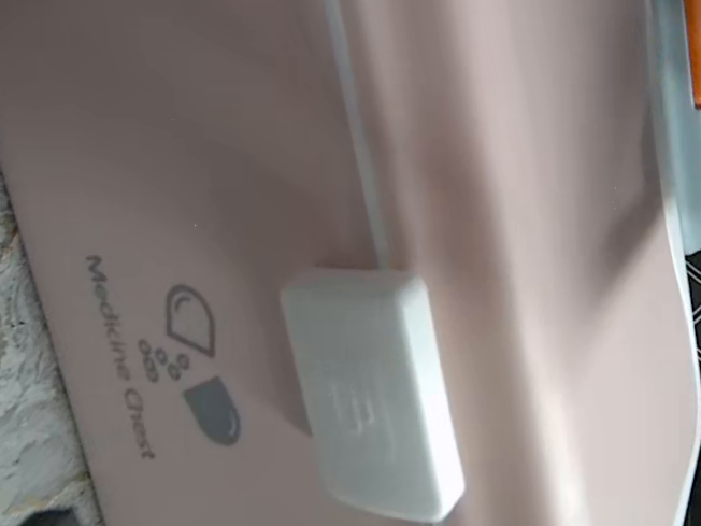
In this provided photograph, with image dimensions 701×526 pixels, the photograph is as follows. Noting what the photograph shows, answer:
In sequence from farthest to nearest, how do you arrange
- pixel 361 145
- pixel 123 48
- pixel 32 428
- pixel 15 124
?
pixel 32 428 → pixel 15 124 → pixel 123 48 → pixel 361 145

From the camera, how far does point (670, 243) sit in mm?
233

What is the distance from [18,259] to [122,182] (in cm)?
5.3

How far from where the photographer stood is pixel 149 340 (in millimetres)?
199

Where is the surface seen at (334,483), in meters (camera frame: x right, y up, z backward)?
(-0.002, -0.044, -0.170)

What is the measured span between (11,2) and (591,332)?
0.530 ft

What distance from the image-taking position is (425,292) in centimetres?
14.5

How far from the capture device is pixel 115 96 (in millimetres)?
175

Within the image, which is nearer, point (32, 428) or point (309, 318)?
point (309, 318)

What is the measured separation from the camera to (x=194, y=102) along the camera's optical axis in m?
0.16

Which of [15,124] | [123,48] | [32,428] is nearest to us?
[123,48]

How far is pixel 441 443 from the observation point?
0.15 metres

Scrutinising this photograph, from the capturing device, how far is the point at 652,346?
0.21 metres

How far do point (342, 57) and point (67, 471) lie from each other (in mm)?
156

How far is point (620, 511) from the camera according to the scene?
17.9cm

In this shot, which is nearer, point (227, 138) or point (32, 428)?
point (227, 138)

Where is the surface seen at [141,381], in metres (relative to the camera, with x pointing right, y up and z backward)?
(-0.054, -0.027, -0.207)

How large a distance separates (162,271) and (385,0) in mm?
91

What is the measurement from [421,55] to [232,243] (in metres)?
0.06

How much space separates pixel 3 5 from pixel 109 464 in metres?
0.12

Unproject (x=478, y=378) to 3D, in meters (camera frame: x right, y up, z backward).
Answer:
(0.027, -0.021, -0.148)

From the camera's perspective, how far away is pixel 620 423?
0.18m

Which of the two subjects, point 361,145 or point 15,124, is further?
point 15,124
